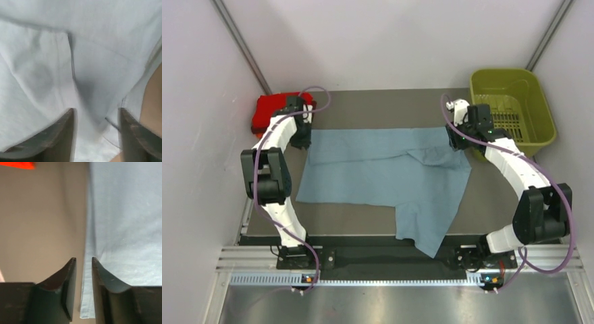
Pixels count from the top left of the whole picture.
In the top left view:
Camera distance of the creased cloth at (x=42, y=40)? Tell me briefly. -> Maybe 26.5 centimeters.
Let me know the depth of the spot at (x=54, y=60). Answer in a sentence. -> Its depth is about 26.7 centimeters.
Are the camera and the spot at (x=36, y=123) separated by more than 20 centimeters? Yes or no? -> Yes
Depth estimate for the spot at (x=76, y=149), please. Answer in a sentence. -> That's 27.9 centimeters.
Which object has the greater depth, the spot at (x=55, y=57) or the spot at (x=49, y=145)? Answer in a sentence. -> The spot at (x=55, y=57) is more distant.
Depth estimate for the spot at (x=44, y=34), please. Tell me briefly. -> Estimated at 26.4 centimeters.
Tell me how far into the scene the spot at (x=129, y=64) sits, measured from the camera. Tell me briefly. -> Estimated at 26.2 centimeters.
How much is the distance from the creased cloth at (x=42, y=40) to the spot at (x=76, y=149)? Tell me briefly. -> About 16.1 centimeters.
